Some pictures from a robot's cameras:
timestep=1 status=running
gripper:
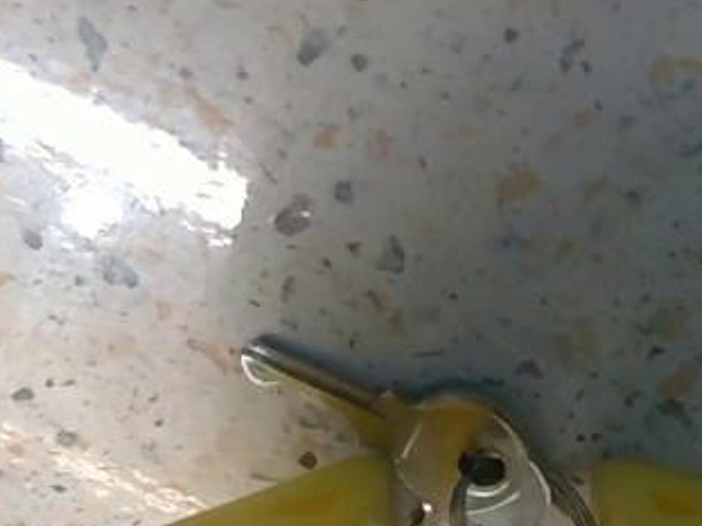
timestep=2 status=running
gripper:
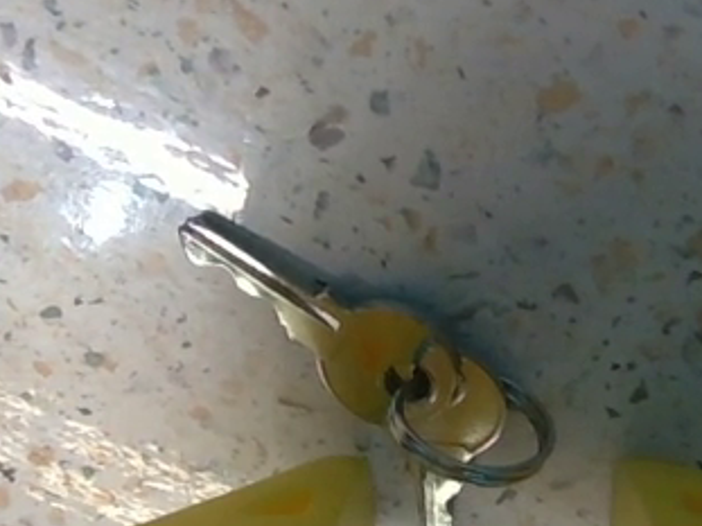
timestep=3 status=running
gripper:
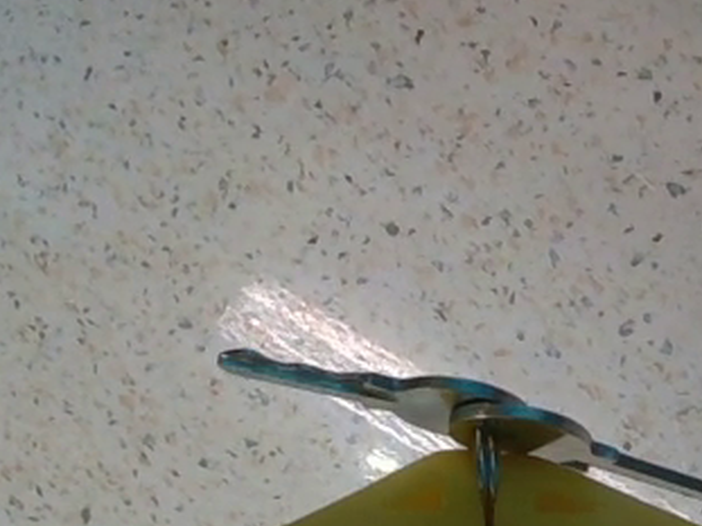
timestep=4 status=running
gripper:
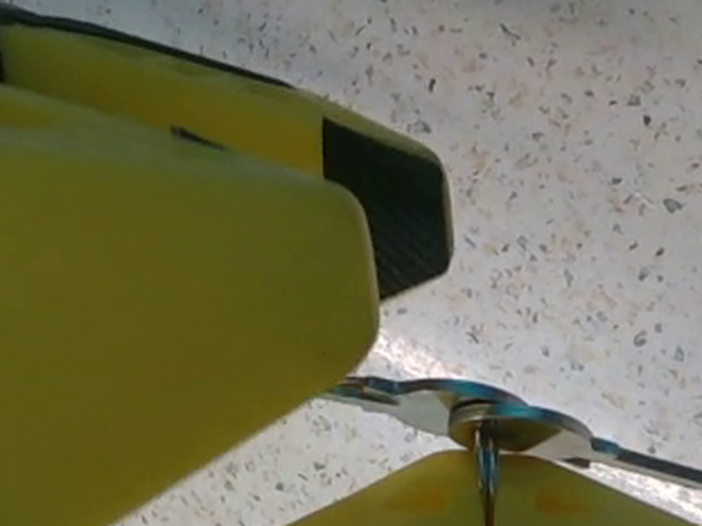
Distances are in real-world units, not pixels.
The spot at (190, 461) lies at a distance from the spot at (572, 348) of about 169 mm.
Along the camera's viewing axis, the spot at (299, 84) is 259 mm out.
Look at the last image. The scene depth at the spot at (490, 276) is 233 mm.
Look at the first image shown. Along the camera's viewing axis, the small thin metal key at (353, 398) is 91 mm out.
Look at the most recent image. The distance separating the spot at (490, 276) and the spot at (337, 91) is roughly 69 mm.
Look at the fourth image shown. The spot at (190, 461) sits 68 mm from the camera.
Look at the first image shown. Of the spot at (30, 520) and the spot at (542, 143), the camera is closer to the spot at (542, 143).
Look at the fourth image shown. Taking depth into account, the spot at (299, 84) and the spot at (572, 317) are 104 mm apart.
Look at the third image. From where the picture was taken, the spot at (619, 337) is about 201 mm away.
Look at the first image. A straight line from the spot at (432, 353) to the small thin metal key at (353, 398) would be 10 mm long.
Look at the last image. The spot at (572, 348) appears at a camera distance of 223 mm.
